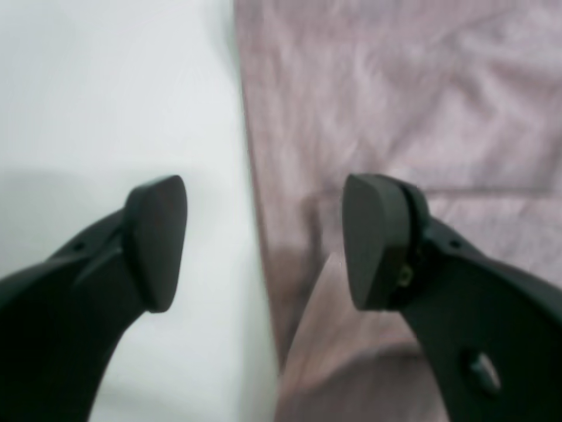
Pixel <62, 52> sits eighteen centimetres from the camera.
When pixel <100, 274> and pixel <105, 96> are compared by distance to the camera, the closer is pixel <100, 274>.
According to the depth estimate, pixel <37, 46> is nineteen centimetres from the camera.
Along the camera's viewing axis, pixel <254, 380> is eighteen centimetres out.
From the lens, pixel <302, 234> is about seventeen centimetres away.
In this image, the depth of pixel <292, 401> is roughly seventeen centimetres.
